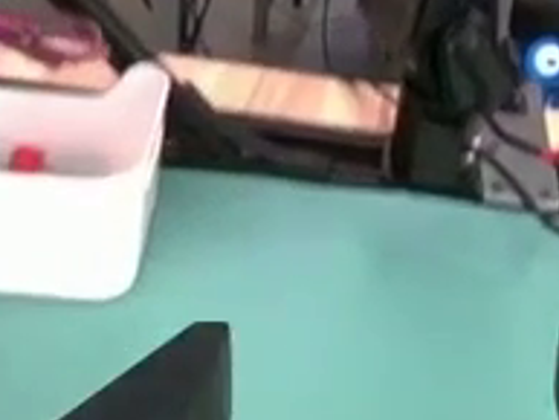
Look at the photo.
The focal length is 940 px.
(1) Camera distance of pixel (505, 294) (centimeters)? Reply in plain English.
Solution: The distance between the lens and pixel (505, 294) is 52.7cm.
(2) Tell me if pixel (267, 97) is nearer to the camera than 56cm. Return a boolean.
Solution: False
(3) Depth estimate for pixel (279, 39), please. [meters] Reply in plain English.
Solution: From where the picture was taken, pixel (279, 39) is about 2.349m away.
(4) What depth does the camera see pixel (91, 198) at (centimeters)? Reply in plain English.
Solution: The distance from the camera to pixel (91, 198) is 47.0cm.
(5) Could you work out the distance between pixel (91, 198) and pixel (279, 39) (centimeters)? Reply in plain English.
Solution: The Euclidean distance from pixel (91, 198) to pixel (279, 39) measures 192.8cm.
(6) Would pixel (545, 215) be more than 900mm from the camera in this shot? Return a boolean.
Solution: False
